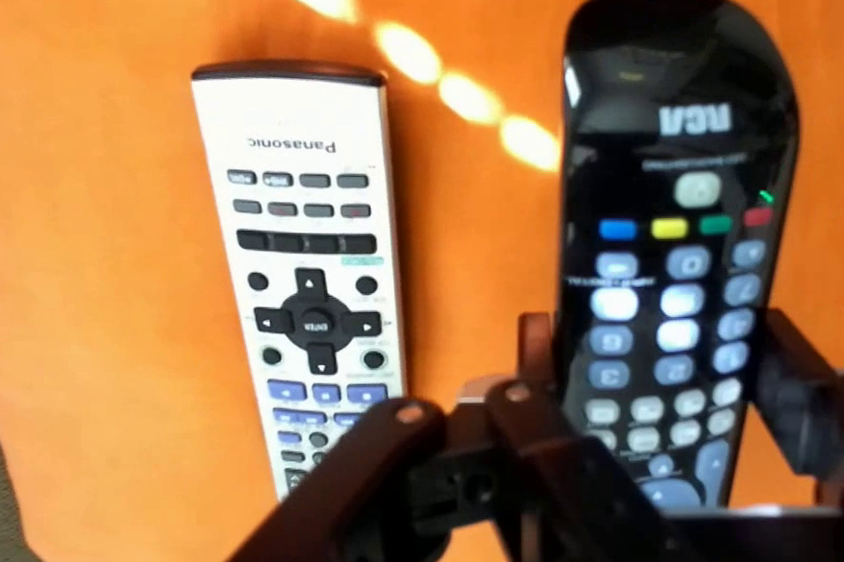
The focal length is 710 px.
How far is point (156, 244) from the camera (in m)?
0.217
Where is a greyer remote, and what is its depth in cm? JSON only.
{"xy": [292, 113], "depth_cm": 18.4}
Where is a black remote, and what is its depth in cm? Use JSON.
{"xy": [681, 113], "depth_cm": 13.1}
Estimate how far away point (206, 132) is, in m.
0.187
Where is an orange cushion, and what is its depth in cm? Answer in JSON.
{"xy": [74, 5], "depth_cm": 19.6}
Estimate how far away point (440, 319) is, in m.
0.227
